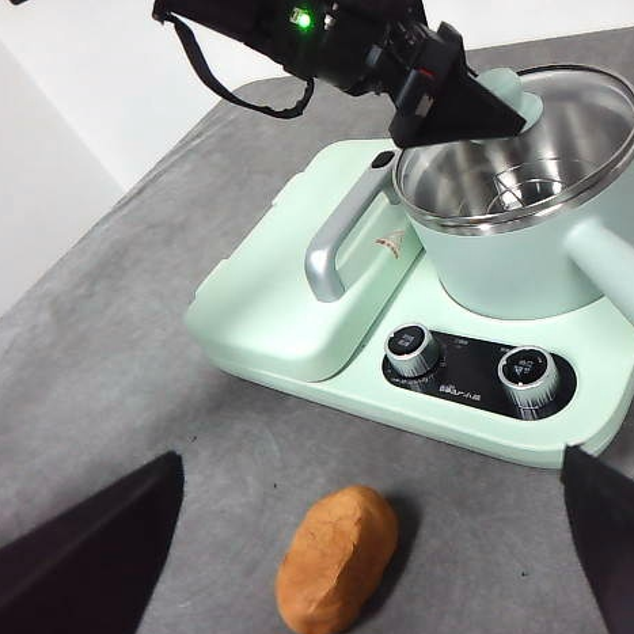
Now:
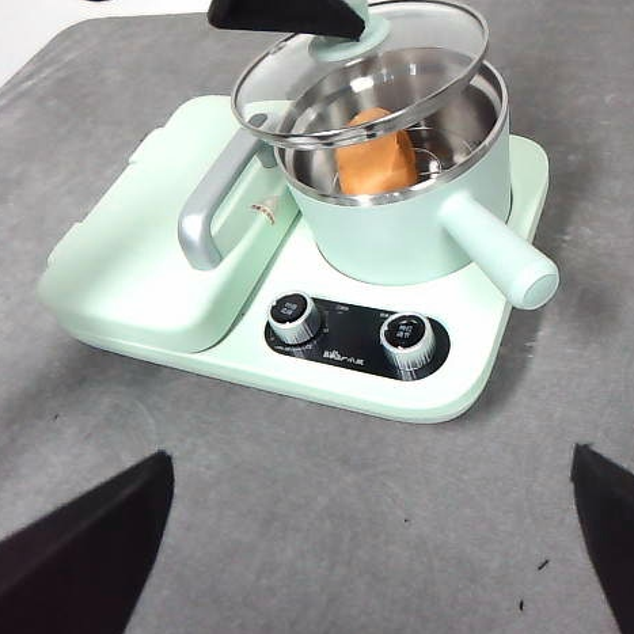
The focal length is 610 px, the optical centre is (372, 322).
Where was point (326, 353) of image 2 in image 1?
[442, 387]
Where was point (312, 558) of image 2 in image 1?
[421, 603]
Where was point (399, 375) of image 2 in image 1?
[518, 413]
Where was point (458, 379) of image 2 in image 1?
[584, 421]
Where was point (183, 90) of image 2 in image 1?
[328, 139]
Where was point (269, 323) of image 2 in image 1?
[387, 355]
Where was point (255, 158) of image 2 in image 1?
[383, 193]
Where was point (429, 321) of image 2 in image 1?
[552, 356]
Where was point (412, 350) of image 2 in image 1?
[532, 387]
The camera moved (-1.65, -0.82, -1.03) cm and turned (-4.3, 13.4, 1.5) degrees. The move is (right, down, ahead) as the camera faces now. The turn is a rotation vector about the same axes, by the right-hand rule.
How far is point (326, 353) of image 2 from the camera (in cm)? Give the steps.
Match in image 1: (442, 387)
Lens distortion: small
With the camera's turn undone = (442, 387) rotated by (4.3, -13.4, -1.5) degrees = (300, 341)
Parallax in x = 300 − 326 = -26 px
Pixels from centre = 300 − 372 = -72 px
Depth = (focal length × move right − pixels from centre × move ahead) / parallax = (610 × (-1.65) − (-72) × (-1.03)) / (-26) = (-1006.5 − 74.16) / (-26) = -1080.66 / (-26) = 41.6 cm
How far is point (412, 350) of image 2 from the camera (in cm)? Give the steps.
Match in image 1: (532, 387)
Lens distortion: small
With the camera's turn undone = (532, 387) rotated by (4.3, -13.4, -1.5) degrees = (386, 337)
Parallax in x = 386 − 412 = -26 px
Pixels from centre = 386 − 372 = 14 px
Depth = (focal length × move right − pixels from centre × move ahead) / parallax = (610 × (-1.65) − 14 × (-1.03)) / (-26) = (-1006.5 − (-14.42)) / (-26) = -992.08 / (-26) = 38.2 cm
